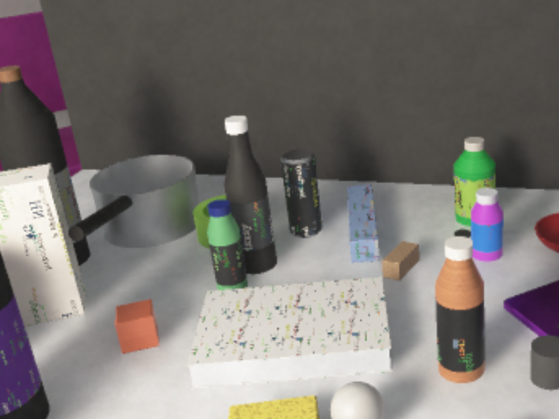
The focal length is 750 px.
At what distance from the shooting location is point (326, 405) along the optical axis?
32.85 inches

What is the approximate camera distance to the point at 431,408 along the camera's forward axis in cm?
80.5

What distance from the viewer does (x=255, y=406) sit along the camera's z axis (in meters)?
0.794

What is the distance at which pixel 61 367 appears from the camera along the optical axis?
97.0 cm

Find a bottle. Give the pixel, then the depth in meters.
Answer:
[488,225], 1.039 meters

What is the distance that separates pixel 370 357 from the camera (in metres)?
0.866

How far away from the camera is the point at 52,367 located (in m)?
0.972

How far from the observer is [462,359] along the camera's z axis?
82.0cm

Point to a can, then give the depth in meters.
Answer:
[302,193], 1.165 meters

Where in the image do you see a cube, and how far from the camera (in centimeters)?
[136,326], 96.4 centimeters

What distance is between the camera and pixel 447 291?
79.1cm
